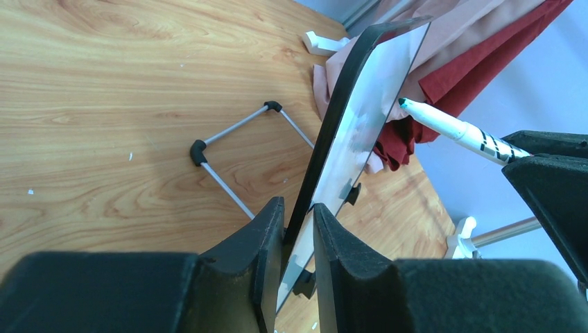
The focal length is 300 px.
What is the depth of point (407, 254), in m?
0.482
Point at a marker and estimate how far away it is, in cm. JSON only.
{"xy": [458, 130], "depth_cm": 12.5}
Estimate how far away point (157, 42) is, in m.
0.293
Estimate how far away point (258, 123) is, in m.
0.352
